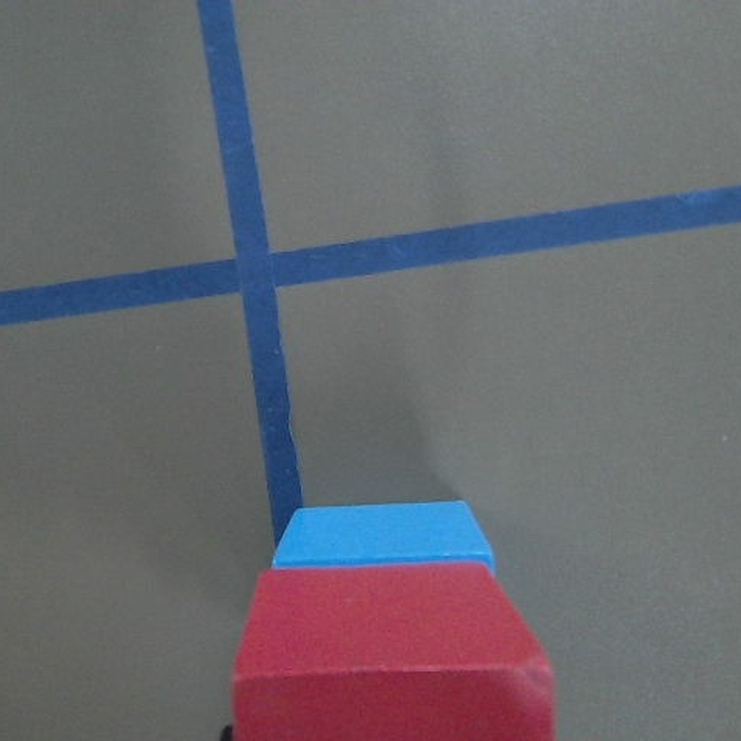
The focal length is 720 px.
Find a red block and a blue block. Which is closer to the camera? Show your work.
Red block: pixel (391, 635), depth ≈ 13.2 cm
Blue block: pixel (377, 536), depth ≈ 18.0 cm
Comparison: 13.2 < 18.0
Answer: red block
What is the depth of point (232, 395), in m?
0.213
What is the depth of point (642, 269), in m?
0.203
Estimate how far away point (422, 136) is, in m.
0.206
